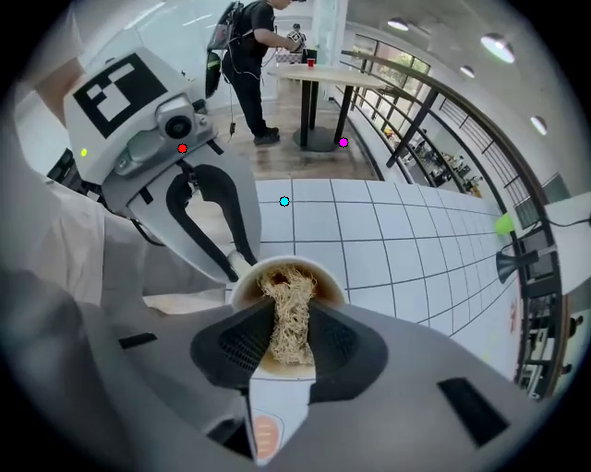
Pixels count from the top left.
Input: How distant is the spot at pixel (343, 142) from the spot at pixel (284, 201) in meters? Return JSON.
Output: {"result_m": 1.605}
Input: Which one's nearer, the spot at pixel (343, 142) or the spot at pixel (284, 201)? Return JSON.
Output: {"result": "spot at pixel (284, 201)"}
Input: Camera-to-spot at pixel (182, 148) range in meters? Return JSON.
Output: {"result_m": 0.081}
